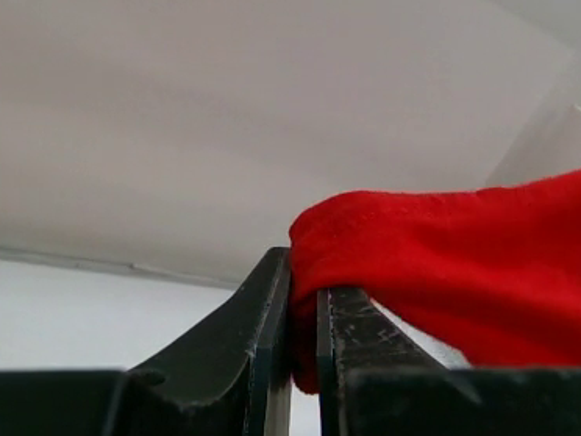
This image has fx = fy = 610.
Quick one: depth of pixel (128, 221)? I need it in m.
0.877 m.

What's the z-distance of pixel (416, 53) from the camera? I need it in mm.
852 mm.

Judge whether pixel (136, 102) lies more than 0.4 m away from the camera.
Yes.

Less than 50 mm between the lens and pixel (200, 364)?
No.

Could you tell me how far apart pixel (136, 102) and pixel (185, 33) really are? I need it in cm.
10.6 cm.

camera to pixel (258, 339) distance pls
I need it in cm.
9.1 cm.

